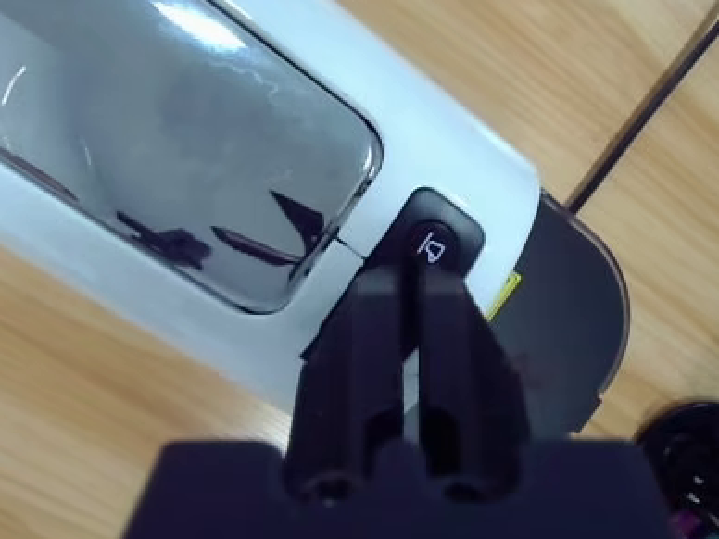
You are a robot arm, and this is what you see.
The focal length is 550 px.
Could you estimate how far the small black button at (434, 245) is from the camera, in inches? 4.8
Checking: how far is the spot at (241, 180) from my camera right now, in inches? 4.6
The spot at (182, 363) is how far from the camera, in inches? 13.3
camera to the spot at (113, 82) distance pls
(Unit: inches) 4.5
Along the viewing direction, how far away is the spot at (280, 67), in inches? 4.7
